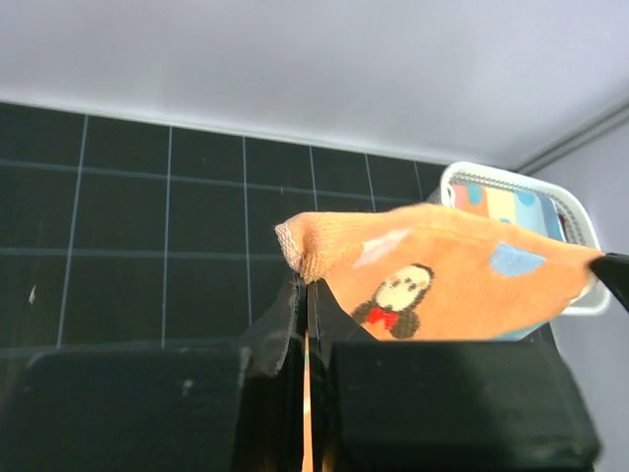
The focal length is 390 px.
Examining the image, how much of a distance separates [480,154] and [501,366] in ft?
2.696

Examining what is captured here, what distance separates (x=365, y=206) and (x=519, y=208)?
0.289 metres

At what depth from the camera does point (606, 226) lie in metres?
0.701

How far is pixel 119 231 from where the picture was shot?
0.473 m

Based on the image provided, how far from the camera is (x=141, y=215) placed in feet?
1.607

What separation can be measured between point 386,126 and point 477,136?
0.617 ft

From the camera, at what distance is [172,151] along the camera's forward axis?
0.537 meters

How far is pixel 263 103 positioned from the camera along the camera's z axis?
1.825 feet

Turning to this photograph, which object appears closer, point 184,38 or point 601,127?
point 184,38

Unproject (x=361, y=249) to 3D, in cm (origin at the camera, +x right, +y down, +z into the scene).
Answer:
(1.9, 0.4, 15.7)

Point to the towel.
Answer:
(441, 280)

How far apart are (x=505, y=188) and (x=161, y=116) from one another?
0.580 metres

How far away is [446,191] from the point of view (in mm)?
597

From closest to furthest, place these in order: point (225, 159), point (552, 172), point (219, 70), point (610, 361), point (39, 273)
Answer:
point (39, 273), point (219, 70), point (225, 159), point (610, 361), point (552, 172)

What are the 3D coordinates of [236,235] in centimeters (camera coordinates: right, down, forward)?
(-10.8, -0.4, 53.0)

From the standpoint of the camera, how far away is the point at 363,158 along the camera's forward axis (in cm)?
67.0

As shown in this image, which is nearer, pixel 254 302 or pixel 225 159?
pixel 254 302

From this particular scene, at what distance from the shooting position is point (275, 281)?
20.81 inches
